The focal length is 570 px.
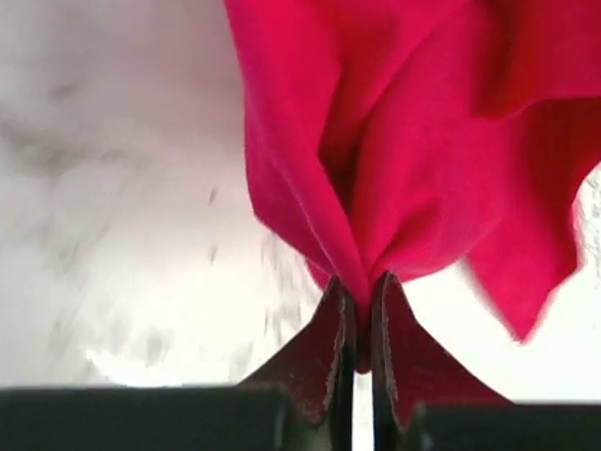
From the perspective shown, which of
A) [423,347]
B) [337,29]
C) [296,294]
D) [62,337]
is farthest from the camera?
[296,294]

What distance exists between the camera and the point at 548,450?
30 mm

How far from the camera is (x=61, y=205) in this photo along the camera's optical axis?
198mm

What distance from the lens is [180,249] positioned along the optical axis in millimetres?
220

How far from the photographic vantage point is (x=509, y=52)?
0.669 ft

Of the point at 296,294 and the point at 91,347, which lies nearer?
the point at 91,347

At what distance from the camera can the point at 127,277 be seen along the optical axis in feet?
0.696

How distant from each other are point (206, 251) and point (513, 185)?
0.149 metres

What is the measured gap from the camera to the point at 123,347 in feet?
0.707

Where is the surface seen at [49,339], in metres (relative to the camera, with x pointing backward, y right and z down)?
(-0.203, -0.084, 0.038)

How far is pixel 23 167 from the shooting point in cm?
19.0

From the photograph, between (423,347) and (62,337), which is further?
(62,337)

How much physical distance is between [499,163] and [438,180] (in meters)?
0.056

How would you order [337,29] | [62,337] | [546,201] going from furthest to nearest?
[546,201], [62,337], [337,29]

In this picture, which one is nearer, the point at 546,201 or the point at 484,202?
the point at 484,202

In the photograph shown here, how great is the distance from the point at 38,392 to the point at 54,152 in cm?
17.3

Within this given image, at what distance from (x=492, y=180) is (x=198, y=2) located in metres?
0.144

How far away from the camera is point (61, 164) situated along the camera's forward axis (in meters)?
0.196

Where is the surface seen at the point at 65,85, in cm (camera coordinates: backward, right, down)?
(-19.2, -7.5, -4.5)

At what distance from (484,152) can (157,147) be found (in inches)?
5.15

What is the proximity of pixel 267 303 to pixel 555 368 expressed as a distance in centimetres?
22.7

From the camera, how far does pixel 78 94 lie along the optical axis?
195 mm

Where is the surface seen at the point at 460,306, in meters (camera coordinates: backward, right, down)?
(-0.303, 0.088, 0.044)
